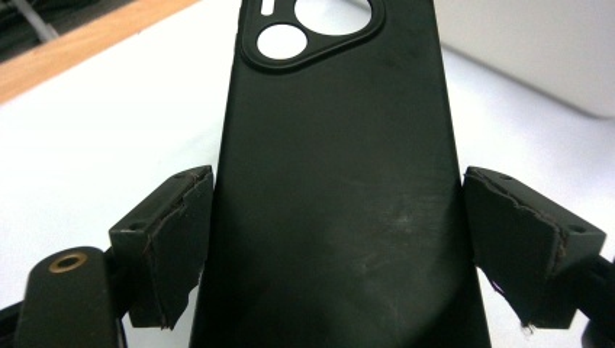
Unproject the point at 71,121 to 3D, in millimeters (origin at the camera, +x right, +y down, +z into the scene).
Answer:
(-179, -41, 237)

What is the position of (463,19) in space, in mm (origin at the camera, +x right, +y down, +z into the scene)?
(116, -116, 233)

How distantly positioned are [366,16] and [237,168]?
0.853 ft

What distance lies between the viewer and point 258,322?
74mm

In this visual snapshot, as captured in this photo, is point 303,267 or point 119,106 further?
point 119,106

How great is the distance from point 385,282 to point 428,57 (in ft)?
0.238

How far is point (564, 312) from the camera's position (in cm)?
6.1

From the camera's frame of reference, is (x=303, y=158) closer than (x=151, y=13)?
Yes

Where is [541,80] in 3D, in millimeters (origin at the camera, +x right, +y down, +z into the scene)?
(166, -67, 222)

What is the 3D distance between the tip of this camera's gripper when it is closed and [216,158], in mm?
124

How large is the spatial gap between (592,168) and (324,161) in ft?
0.677

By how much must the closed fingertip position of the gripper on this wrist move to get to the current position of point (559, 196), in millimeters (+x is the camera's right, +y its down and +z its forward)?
(142, 6, 74)

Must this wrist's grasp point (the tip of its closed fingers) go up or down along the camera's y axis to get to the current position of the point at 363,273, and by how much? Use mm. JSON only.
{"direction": "down", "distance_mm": 17}

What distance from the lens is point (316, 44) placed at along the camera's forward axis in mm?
101

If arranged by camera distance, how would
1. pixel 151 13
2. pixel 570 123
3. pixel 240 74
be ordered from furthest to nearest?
1. pixel 151 13
2. pixel 570 123
3. pixel 240 74

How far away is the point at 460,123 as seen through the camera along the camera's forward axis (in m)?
0.220

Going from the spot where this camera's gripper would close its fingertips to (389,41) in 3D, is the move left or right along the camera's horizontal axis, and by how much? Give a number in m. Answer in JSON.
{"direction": "right", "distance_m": 0.018}

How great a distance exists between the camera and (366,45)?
0.103 m

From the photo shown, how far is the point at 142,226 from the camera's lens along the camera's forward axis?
0.202 feet

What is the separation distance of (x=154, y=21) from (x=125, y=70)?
10.6 cm

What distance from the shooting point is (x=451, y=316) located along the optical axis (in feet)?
0.249

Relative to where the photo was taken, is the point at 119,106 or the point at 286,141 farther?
the point at 119,106

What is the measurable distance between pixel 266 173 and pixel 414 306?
0.050 metres

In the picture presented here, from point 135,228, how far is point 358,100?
0.223 feet

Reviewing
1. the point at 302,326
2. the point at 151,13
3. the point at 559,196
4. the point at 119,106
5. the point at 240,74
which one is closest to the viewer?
the point at 302,326

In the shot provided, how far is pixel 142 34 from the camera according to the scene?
294 millimetres

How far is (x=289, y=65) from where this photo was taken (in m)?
0.098
